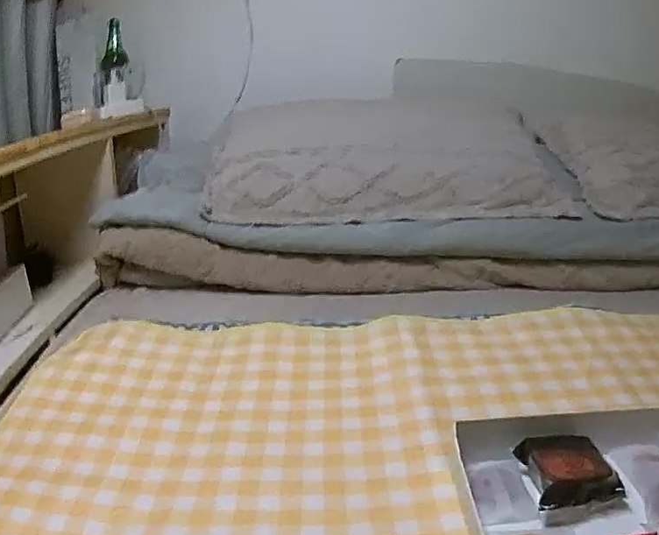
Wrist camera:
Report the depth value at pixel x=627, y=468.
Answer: approximately 40.3 centimeters
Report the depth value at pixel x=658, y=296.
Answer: approximately 84.0 centimeters
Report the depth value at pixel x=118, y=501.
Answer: approximately 39.9 centimeters
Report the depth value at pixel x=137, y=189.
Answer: approximately 106.0 centimeters
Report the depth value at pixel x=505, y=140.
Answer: approximately 107.4 centimeters
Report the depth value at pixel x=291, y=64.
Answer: approximately 125.2 centimeters
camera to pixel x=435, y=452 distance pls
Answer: approximately 45.1 centimeters
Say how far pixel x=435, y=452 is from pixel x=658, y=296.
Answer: approximately 63.3 centimeters
